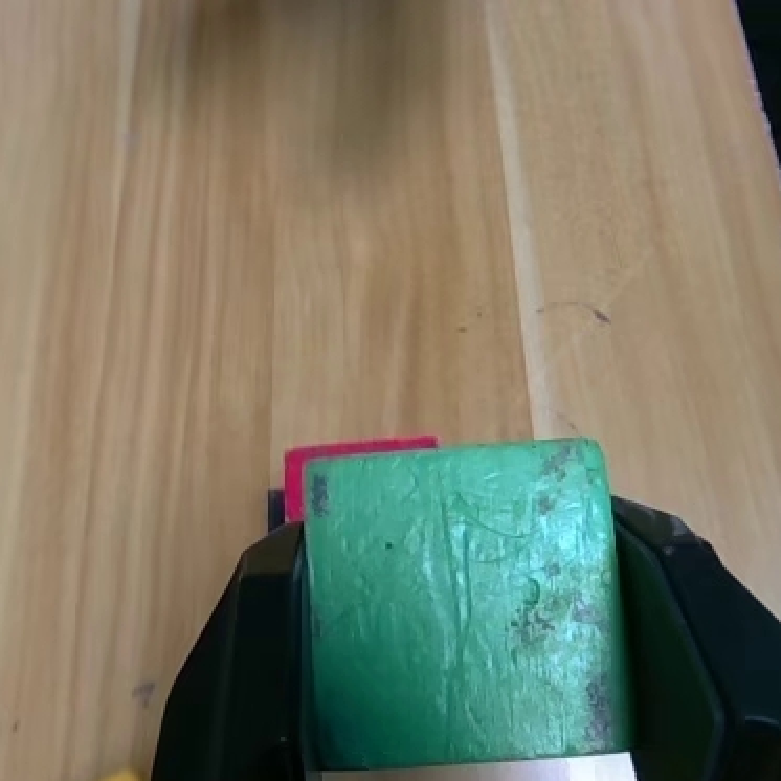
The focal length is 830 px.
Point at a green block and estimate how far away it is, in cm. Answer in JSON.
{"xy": [465, 601], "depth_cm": 10.3}
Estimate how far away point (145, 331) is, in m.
0.275
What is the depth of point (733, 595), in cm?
9.2
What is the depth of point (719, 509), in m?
0.233
